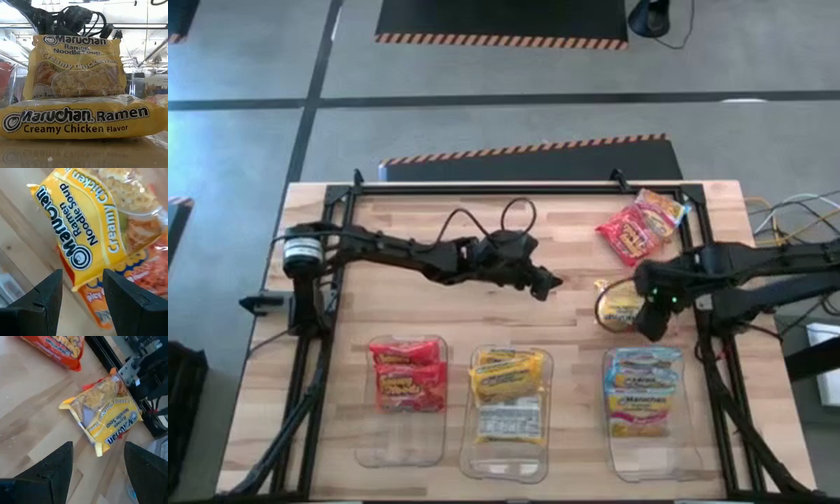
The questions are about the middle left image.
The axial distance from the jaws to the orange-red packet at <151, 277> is 4.1 centimetres.
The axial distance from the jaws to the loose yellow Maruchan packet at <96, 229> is 4.2 centimetres.
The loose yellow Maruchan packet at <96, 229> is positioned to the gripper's right.
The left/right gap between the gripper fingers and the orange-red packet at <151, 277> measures 7.2 centimetres to the right.
